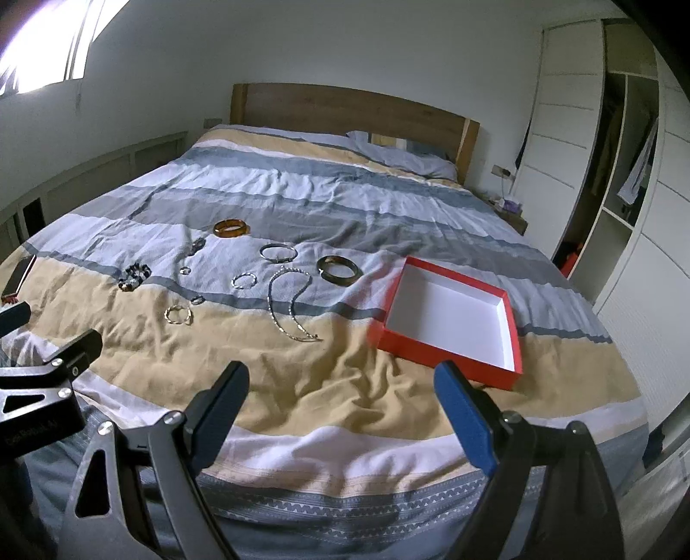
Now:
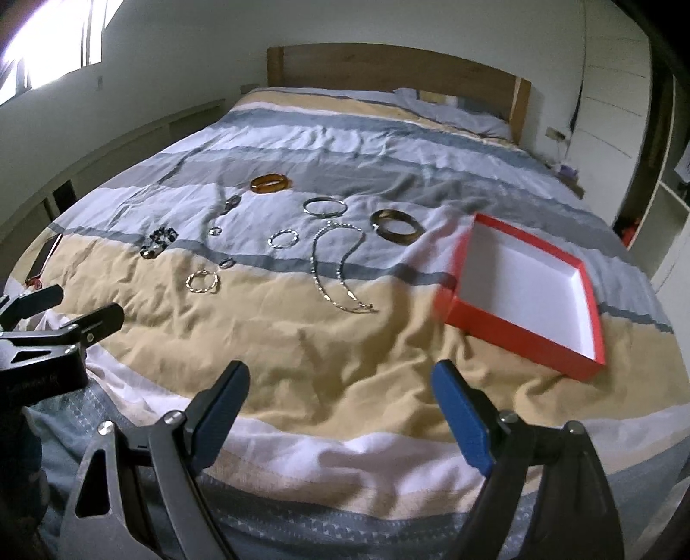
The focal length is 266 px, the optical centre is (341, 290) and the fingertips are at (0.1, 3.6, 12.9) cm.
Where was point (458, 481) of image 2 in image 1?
[394, 468]
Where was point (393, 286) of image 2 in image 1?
[334, 320]
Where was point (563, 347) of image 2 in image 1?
[484, 363]
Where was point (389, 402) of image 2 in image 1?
[333, 407]
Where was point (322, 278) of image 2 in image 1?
[277, 314]
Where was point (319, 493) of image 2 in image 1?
[284, 479]
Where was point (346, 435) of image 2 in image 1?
[302, 433]
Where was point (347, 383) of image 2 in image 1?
[300, 394]
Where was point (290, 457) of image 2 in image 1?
[261, 452]
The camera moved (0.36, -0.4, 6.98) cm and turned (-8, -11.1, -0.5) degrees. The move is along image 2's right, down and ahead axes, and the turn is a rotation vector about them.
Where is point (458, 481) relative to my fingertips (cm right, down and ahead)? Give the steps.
Same point in image 1: (394, 468)
Lens distortion: too large to triangulate
Depth ≈ 14.1 cm
Right of the camera ≈ 8.5 cm
Down from the camera ≈ 13.9 cm
Offset = (right, down, depth) − fingertips = (8.5, 13.9, 14.1) − (0.1, 3.6, 12.9) = (8.4, 10.3, 1.2) cm
Between the fingers? no
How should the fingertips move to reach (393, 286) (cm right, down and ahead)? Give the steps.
Same point in image 1: (334, 320)
Lens distortion: small
With the camera's turn undone = (334, 320) rotated by (8, 11.1, 0.5) degrees = (386, 283)
Shift in x = 386 − 393 = -7 px, too small to triangulate
Depth ≈ 27.3 cm
Right of the camera ≈ 5.5 cm
Down from the camera ≈ -0.4 cm
Offset = (right, down, depth) − fingertips = (5.5, -0.4, 27.3) − (0.1, 3.6, 12.9) = (5.4, -4.0, 14.4) cm
Between the fingers? no
